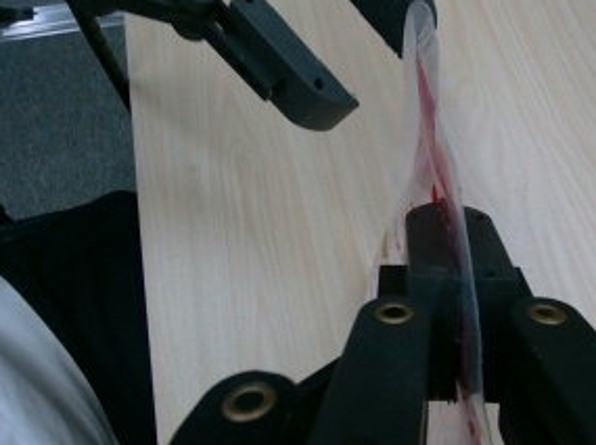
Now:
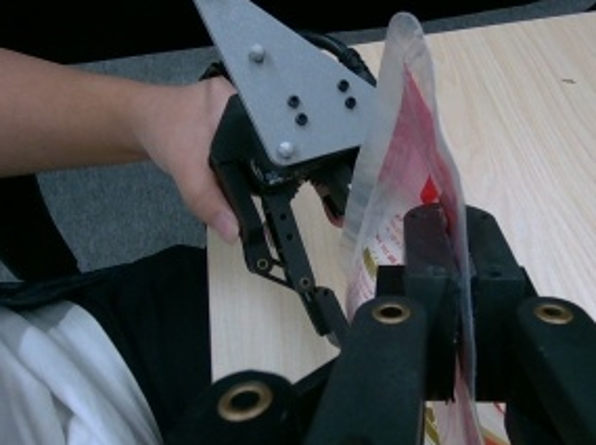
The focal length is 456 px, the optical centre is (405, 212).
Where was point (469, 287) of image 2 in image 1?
on the gripper
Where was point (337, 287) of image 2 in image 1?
[298, 250]
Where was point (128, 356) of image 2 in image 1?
[61, 328]
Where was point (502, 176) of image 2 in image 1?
[495, 110]
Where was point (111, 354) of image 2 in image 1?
[39, 327]
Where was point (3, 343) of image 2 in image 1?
out of view
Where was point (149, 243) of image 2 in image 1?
[107, 175]
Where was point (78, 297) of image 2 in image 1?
out of view
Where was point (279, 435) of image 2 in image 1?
on the gripper
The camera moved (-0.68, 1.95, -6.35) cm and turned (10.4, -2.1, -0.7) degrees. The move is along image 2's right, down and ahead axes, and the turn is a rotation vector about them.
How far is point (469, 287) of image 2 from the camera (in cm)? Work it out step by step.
Same point in image 1: it moves with the camera, so can't triangulate
Estimated depth: about 8.0 cm
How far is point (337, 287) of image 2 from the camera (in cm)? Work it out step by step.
Same point in image 1: (298, 250)
Lens distortion: small
With the camera's turn undone = (298, 250) rotated by (-10.4, 2.1, 0.7) degrees = (311, 334)
Parallax in y = 334 - 287 = 47 px
Pixels from centre = 334 - 212 = 122 px
Depth = (focal length * move down - pixels from centre * move ahead) / parallax = (456 * 1.95 - 122 * (-6.35)) / 47 = (889.2 - (-774.7)) / 47 = 1663.9 / 47 = 35.4 cm
